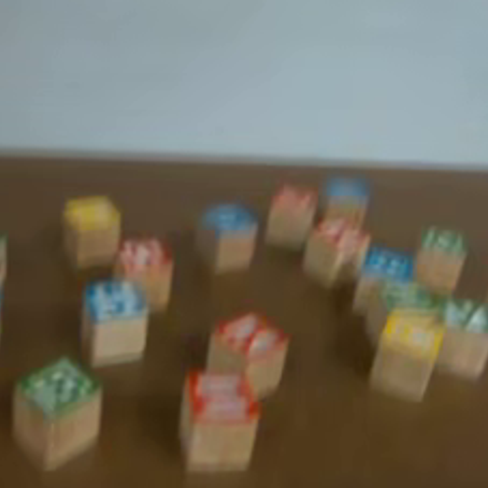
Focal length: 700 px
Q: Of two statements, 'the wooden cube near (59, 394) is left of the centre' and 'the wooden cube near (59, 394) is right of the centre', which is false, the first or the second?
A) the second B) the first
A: A)
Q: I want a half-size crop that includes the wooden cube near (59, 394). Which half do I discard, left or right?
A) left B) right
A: B)
